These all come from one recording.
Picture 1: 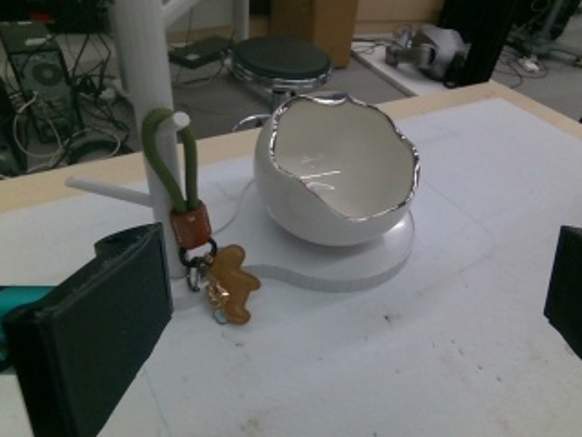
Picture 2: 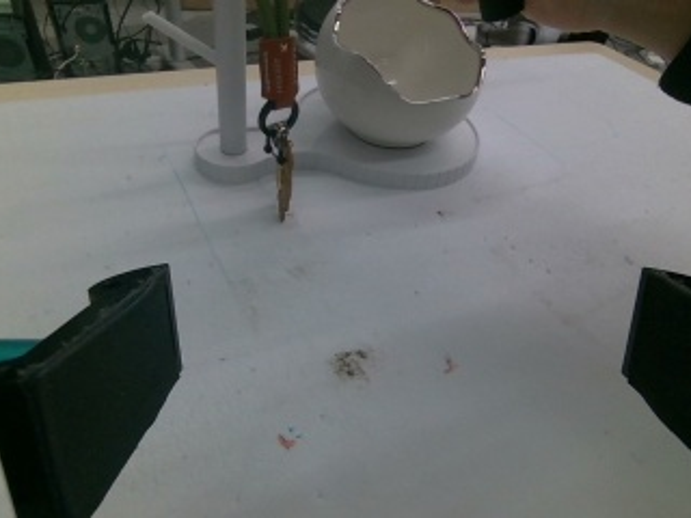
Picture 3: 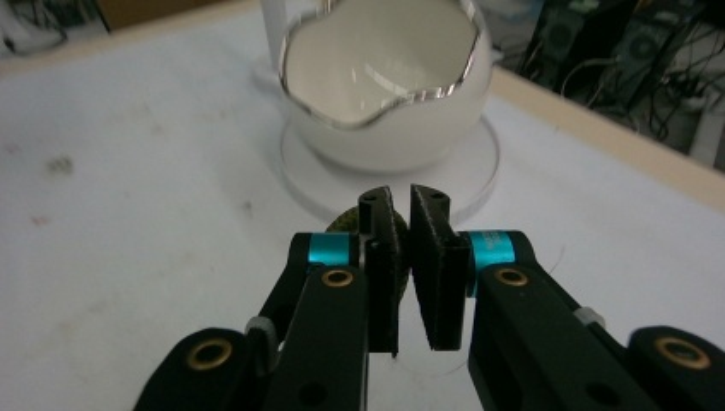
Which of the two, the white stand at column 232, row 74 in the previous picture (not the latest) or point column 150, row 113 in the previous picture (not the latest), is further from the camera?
point column 150, row 113 in the previous picture (not the latest)
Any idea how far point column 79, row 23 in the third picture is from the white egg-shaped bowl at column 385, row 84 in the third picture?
approx. 211.5 centimetres
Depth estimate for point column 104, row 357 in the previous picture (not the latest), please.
approx. 6.2 centimetres
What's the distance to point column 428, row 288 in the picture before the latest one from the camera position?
approx. 30.4 centimetres
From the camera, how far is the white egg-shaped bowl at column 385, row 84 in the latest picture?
approx. 27.4 centimetres
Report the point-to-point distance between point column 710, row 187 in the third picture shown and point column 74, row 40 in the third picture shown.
approx. 215.9 centimetres
